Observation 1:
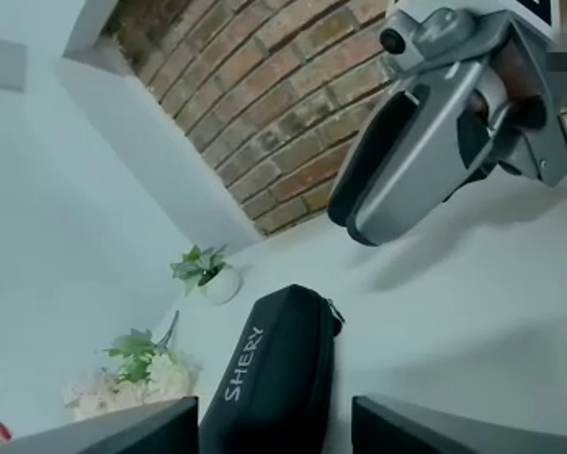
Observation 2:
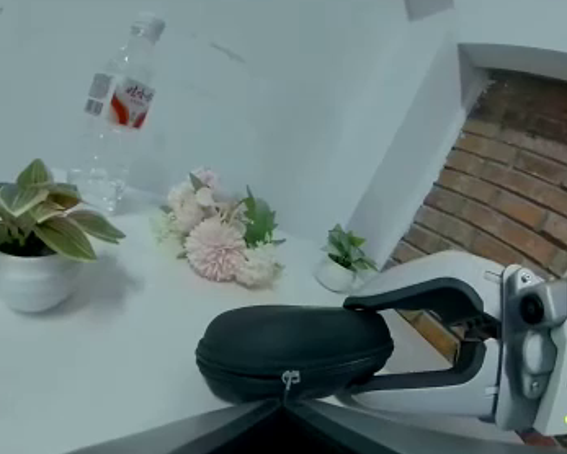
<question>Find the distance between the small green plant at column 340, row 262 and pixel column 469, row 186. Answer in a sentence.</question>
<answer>I get 46.6 cm.</answer>
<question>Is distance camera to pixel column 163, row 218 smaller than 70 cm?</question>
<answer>Yes.</answer>
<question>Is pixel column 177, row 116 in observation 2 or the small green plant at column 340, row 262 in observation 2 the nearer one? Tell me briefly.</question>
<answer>the small green plant at column 340, row 262 in observation 2</answer>
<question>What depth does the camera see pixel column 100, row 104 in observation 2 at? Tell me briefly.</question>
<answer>Depth: 20.3 cm.</answer>
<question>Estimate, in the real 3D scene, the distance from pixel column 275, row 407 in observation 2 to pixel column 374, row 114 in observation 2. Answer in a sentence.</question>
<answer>My estimate is 67.2 cm.</answer>
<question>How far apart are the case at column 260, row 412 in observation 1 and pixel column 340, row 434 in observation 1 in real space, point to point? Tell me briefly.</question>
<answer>About 5.9 cm, straight-line.</answer>
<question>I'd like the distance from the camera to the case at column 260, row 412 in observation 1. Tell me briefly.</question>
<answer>Estimated at 8.5 cm.</answer>
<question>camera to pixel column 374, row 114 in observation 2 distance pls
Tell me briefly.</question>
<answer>Somewhere near 60.1 cm.</answer>
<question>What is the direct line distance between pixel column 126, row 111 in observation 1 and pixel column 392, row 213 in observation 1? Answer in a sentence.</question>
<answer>That's roughly 66.8 cm.</answer>
